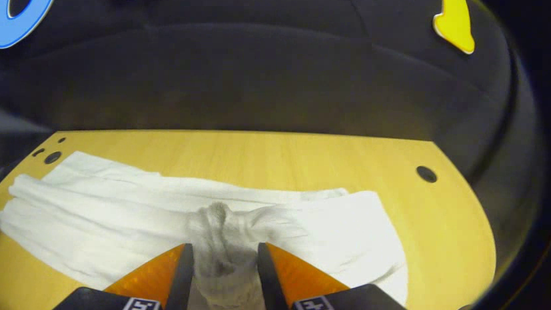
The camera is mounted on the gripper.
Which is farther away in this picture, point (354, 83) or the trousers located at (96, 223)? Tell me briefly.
Point (354, 83) is deeper.
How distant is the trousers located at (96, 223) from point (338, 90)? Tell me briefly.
Roughly 458 mm.
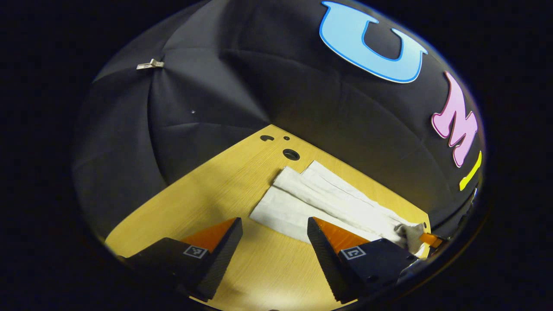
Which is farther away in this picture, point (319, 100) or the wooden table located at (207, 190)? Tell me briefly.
Point (319, 100) is deeper.
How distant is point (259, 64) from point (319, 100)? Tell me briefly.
Roughly 227 mm.
